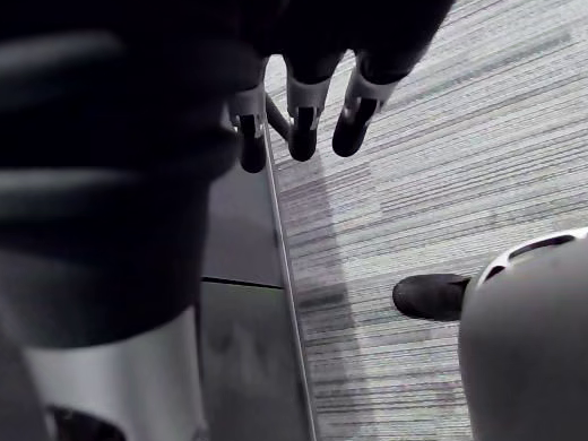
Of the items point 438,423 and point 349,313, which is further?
point 349,313

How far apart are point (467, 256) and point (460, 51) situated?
0.37 m

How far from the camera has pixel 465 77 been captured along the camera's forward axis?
64.4 cm

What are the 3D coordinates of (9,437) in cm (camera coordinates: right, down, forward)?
(-10.7, 8.2, 11.7)

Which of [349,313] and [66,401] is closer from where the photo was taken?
[66,401]

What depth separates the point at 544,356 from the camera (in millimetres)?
144

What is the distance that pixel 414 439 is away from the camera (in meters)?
0.55

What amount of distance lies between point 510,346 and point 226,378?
183 mm

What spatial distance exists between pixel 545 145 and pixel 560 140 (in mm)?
19

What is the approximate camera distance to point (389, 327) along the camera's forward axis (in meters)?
0.60

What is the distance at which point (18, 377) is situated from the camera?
0.411 feet

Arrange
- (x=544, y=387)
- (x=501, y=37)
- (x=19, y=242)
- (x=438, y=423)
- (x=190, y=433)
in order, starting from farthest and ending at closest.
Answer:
(x=501, y=37), (x=438, y=423), (x=544, y=387), (x=190, y=433), (x=19, y=242)

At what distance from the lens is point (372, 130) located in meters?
0.70

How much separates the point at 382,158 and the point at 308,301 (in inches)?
12.15

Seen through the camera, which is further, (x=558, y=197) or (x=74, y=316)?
(x=558, y=197)

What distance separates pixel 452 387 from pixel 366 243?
26.3 cm

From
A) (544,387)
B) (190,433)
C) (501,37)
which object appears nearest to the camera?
(190,433)

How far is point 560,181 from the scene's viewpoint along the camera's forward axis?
553 millimetres

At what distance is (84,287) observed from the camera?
58mm

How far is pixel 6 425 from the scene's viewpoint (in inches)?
4.59

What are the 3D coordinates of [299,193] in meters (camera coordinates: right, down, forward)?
(0.009, -0.057, 0.740)

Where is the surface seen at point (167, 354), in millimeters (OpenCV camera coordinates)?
(-30, 32, 79)
